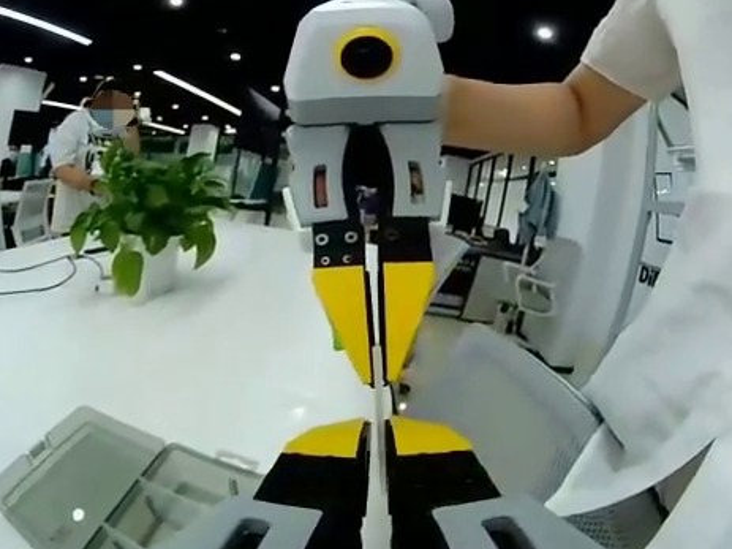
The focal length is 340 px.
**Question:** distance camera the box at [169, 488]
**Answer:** approximately 7.8 inches

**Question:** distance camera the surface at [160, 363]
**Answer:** approximately 15.2 inches

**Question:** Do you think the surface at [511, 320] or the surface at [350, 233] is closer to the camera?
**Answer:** the surface at [350, 233]

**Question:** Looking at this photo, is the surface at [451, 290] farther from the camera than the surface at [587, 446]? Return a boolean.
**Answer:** true

